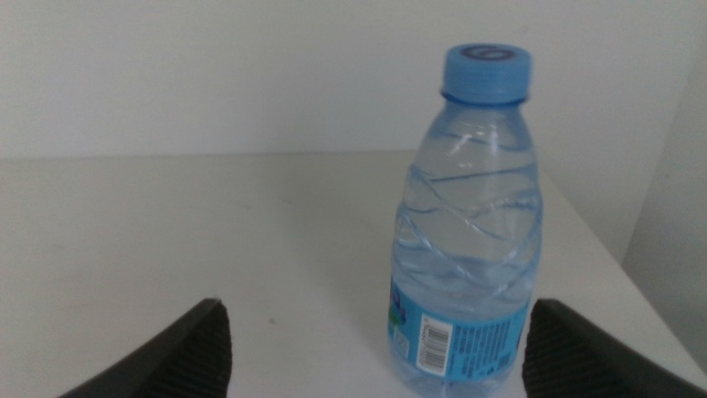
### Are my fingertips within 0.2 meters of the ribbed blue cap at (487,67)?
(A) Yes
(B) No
A

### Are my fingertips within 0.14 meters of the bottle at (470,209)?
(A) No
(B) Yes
B

